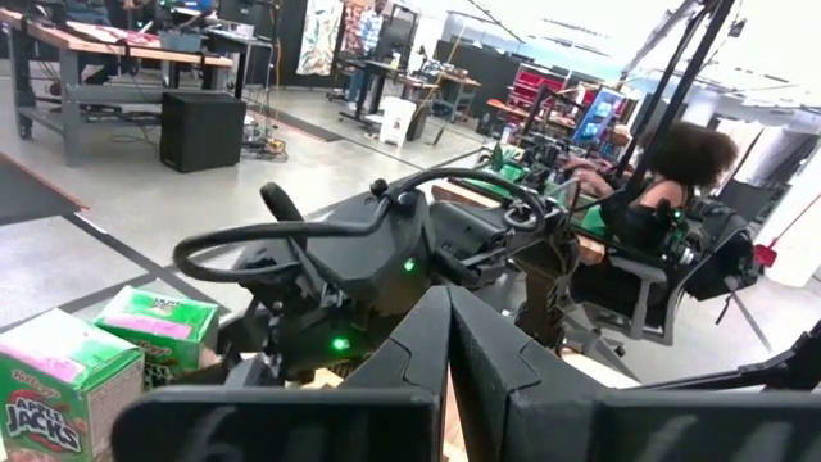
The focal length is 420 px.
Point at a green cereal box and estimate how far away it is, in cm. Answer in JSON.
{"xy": [169, 325], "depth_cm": 29.2}
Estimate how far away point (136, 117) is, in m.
3.451
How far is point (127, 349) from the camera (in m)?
0.261
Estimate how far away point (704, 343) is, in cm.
302.8
